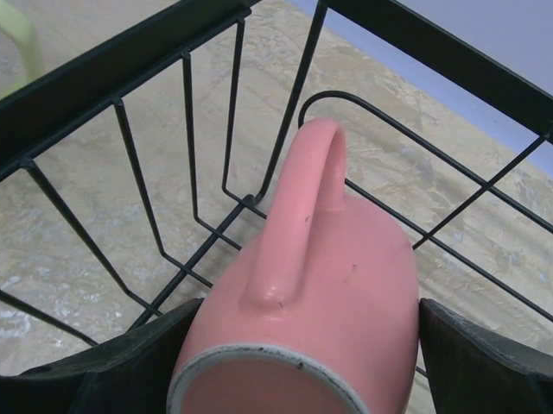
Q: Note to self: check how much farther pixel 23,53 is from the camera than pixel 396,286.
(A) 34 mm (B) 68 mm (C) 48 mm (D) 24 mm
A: B
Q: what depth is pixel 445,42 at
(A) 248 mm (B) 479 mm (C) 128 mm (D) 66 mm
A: C
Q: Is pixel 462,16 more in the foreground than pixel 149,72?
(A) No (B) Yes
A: A
